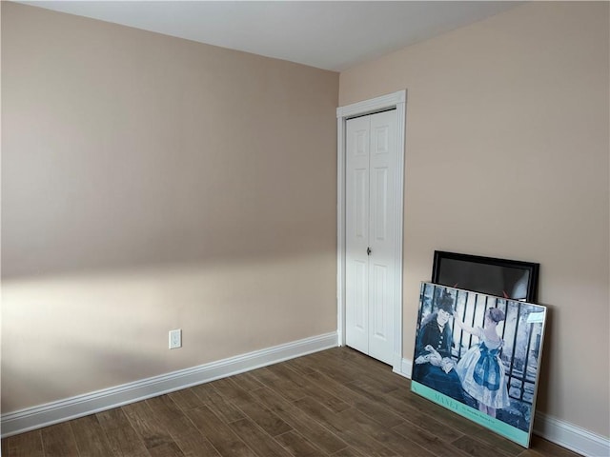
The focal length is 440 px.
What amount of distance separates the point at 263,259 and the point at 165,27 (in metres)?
1.76

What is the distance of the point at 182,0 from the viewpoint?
238cm

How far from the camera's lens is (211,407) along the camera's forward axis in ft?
9.35

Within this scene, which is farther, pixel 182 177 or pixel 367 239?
pixel 367 239

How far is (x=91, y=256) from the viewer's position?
2.72m

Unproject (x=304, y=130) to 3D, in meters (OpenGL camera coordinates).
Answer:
(0.00, 0.81, -3.60)

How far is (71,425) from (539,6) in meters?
3.62

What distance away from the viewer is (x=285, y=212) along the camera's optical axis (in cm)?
353

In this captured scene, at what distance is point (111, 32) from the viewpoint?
2.70 m

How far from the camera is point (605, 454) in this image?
7.32 ft

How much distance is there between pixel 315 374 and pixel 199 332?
930mm

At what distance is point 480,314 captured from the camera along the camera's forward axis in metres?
2.64

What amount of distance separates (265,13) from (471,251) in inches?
76.1

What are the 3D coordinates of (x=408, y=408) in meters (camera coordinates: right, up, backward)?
(0.66, -1.16, -2.80)

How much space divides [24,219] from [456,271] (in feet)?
8.71

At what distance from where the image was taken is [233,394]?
9.92 ft

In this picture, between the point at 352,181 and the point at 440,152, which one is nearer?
the point at 440,152

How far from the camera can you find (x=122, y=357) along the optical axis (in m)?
2.88

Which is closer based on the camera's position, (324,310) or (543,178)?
(543,178)

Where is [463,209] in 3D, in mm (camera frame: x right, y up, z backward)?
(1035, 121, -2846)

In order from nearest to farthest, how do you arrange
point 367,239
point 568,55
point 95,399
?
point 568,55
point 95,399
point 367,239

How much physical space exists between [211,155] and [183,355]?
57.1 inches

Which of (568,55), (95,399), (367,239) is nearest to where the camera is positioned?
(568,55)
